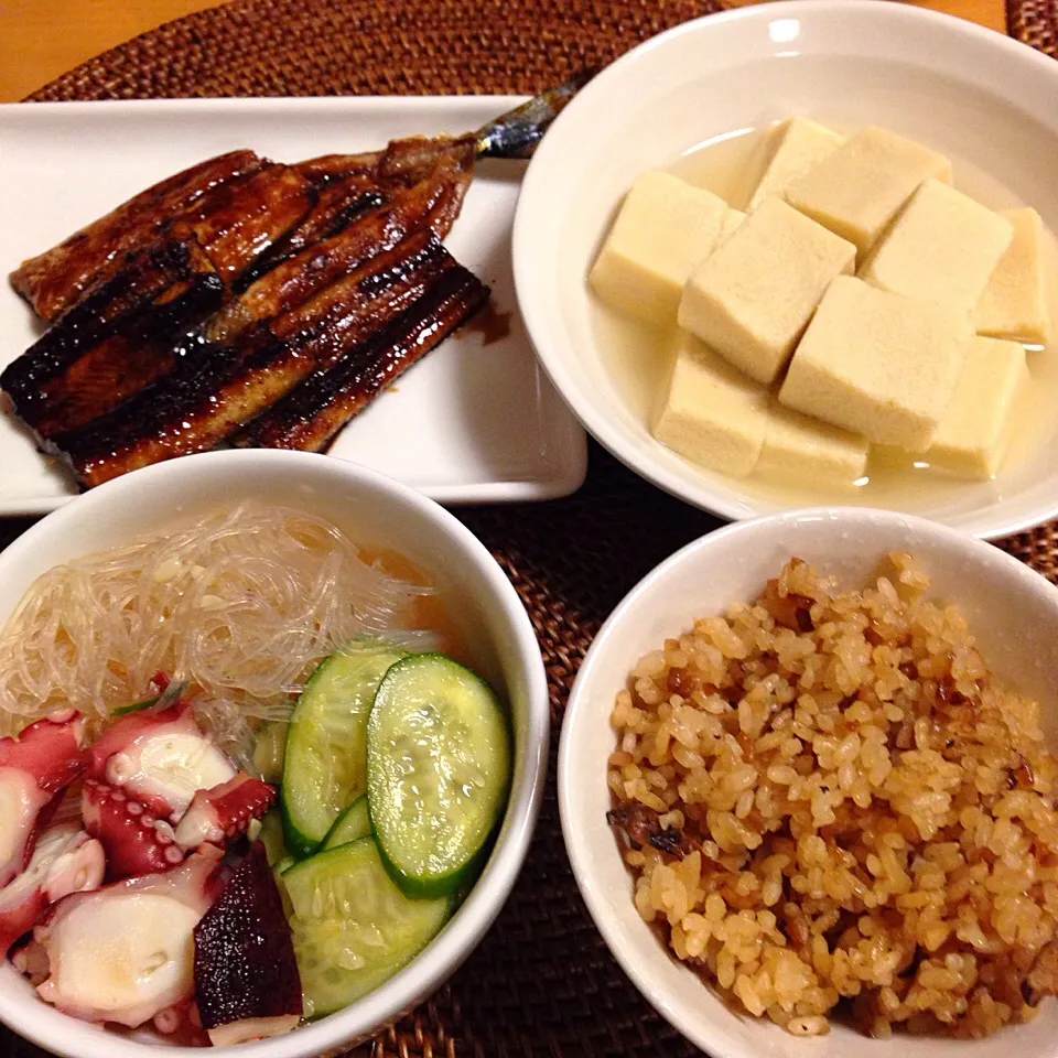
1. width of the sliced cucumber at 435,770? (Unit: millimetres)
The real width of the sliced cucumber at 435,770 is roughly 25 millimetres.
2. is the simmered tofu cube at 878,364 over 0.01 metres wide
yes
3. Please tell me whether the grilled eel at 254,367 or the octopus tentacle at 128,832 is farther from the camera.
Comparing the grilled eel at 254,367 with the octopus tentacle at 128,832, the object at greater depth is the grilled eel.
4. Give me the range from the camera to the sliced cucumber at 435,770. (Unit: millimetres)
The sliced cucumber at 435,770 appears at a camera distance of 254 millimetres.
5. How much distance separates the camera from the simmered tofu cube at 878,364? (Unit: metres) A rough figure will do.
The estimated depth of the simmered tofu cube at 878,364 from the camera is 0.32 metres.
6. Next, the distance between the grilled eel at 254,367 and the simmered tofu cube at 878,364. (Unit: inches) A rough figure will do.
A string stretched from the grilled eel at 254,367 to the simmered tofu cube at 878,364 would measure 6 inches.
